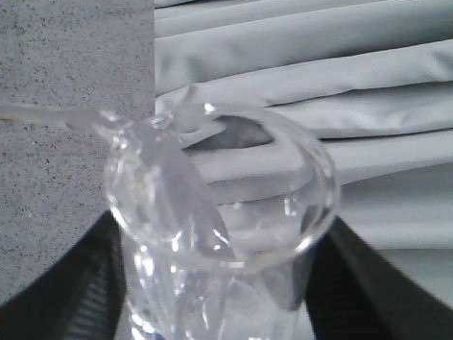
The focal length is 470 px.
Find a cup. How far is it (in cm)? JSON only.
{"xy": [223, 192], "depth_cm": 14.3}
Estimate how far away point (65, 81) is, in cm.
44.1
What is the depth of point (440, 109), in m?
0.502
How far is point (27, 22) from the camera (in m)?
0.396
